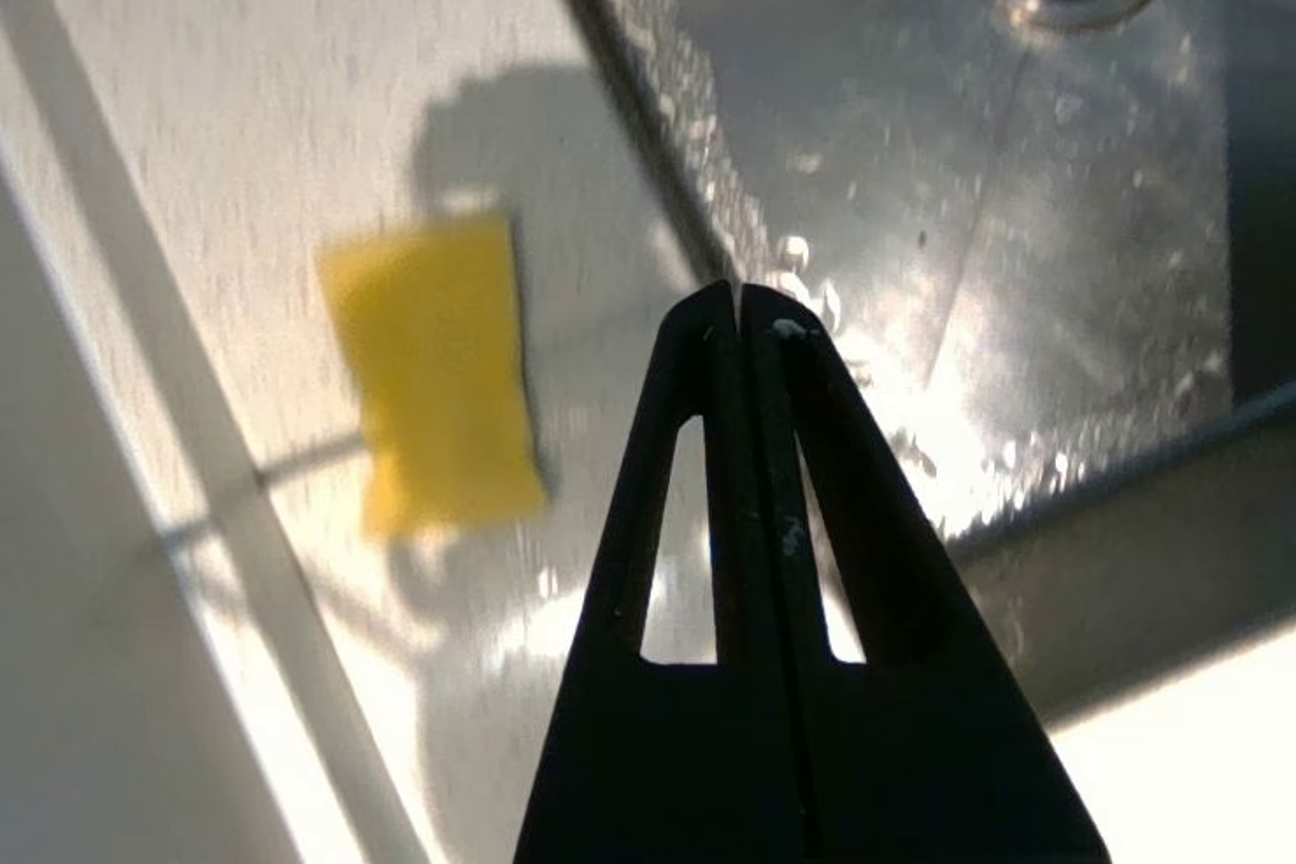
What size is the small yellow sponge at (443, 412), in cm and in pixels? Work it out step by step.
True span ≈ 9.4 cm
Endpoints: (411, 231), (463, 526)
Span in the image = √((463 - 411)² + (526 - 231)²) = 300 px
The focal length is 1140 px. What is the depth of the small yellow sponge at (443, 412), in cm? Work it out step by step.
Distance from the camera = focal length × true span / span in the image = 1140 × 9.4 / 300 = 35.7 cm
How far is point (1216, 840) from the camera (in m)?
0.34
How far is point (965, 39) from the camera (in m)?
0.57
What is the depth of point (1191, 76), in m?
0.57
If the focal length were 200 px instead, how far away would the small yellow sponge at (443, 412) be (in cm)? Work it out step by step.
Distance from the camera = focal length × true span / span in the image = 200 × 9.4 / 300 = 6.3 cm
